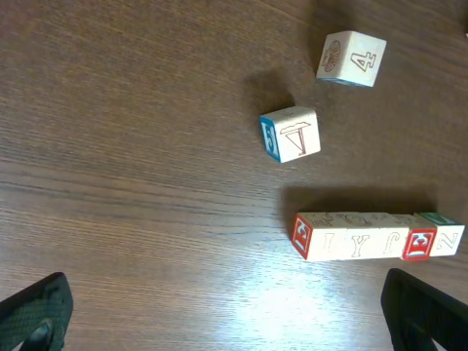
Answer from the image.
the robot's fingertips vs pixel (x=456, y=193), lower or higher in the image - lower
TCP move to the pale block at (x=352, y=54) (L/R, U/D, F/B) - right 8.1 centimeters, then up 5.3 centimeters, then forward 14.9 centimeters
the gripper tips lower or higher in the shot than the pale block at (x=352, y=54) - lower
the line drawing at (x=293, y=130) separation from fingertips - 14.0 centimeters
